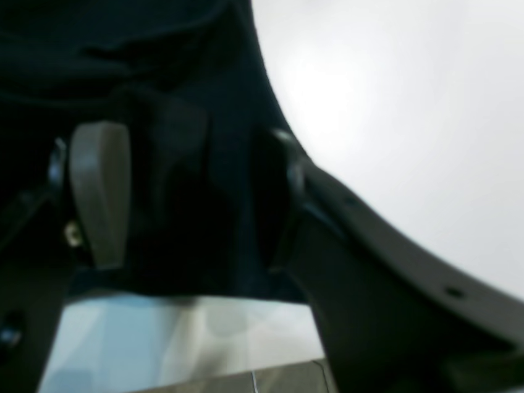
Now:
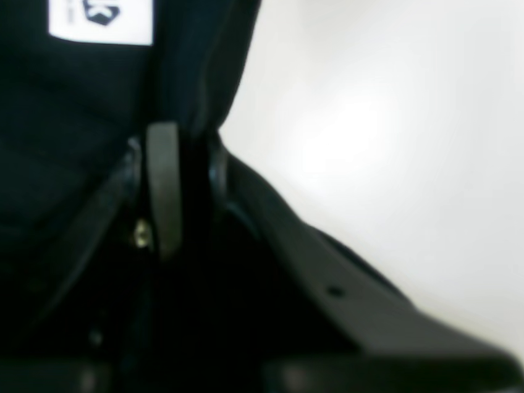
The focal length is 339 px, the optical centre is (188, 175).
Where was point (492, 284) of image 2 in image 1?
[457, 180]
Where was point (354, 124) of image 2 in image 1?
[343, 23]
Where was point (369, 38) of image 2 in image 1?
out of view
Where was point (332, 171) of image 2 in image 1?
[321, 67]
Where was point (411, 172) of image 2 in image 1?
[391, 72]
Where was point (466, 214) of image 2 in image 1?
[438, 114]
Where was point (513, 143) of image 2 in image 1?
[482, 51]
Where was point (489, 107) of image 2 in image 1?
[462, 16]
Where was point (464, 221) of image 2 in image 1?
[436, 121]
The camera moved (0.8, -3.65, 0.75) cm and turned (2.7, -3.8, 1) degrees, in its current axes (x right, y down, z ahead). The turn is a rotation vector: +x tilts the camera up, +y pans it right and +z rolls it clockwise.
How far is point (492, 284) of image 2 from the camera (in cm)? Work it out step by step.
In image 1: (457, 180)
Lens distortion: small
Without the rotation = (457, 180) rotated by (-2.7, 3.8, -1) degrees = (496, 192)
Shift in y = 192 − 284 = -92 px
Pixels from centre = 192 − 175 = 17 px
Depth = (focal length × move down − pixels from centre × move ahead) ÷ shift = (339 × (-3.65) − 17 × 0.75) ÷ (-92) = (-1237.35 − 12.75) ÷ (-92) = -1250.1 ÷ (-92) = 13.6 cm
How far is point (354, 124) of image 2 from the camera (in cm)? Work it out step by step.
In image 1: (343, 23)
Lens distortion: small
Without the rotation = (343, 23) rotated by (-2.7, 3.8, -1) degrees = (365, 34)
Shift in y = 34 − 124 = -90 px
Pixels from centre = 34 − 175 = -141 px
Depth = (focal length × move down − pixels from centre × move ahead) ÷ shift = (339 × (-3.65) − (-141) × 0.75) ÷ (-90) = (-1237.35 − (-105.75)) ÷ (-90) = -1131.6 ÷ (-90) = 12.6 cm
